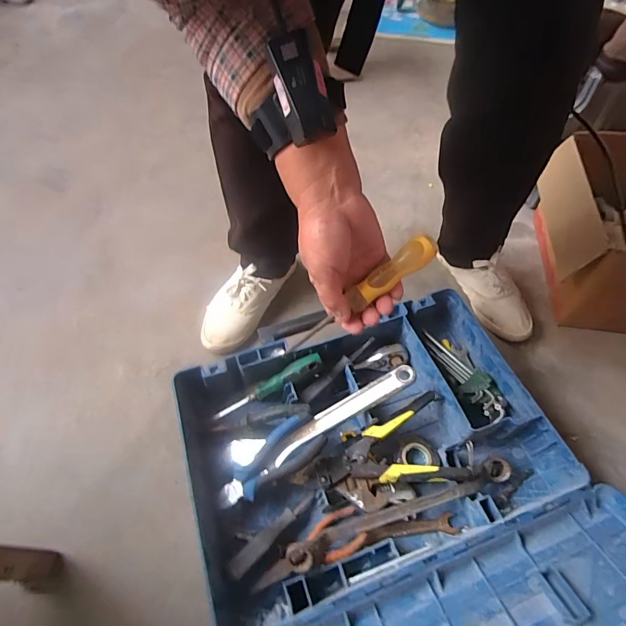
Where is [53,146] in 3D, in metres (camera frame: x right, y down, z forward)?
(-0.740, -0.475, 1.124)

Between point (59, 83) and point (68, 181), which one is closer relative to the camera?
point (68, 181)

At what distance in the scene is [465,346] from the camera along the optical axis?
0.64 metres

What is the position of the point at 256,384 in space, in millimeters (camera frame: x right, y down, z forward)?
(-82, 104, 574)

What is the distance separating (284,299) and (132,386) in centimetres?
30.2

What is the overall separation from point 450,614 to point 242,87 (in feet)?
1.72

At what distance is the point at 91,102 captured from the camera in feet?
4.30

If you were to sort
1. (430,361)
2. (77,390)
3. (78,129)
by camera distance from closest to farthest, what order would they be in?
(430,361)
(77,390)
(78,129)

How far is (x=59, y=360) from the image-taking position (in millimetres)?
662

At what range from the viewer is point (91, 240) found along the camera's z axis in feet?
2.68

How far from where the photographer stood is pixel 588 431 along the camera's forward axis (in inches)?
23.92

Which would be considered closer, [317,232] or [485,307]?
[317,232]

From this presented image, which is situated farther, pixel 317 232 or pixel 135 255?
pixel 135 255

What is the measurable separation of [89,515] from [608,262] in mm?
821

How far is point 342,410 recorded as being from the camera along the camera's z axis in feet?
1.78

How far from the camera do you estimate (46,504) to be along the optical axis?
0.54 m

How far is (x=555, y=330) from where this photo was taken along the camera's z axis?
699mm

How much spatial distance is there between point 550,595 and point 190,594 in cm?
40.1

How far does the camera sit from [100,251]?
2.630ft

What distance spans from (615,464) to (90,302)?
908mm

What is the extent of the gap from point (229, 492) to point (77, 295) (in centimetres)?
49.1

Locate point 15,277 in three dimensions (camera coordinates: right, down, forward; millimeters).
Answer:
(-569, -67, 754)

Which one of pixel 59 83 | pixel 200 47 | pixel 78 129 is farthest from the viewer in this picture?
pixel 59 83
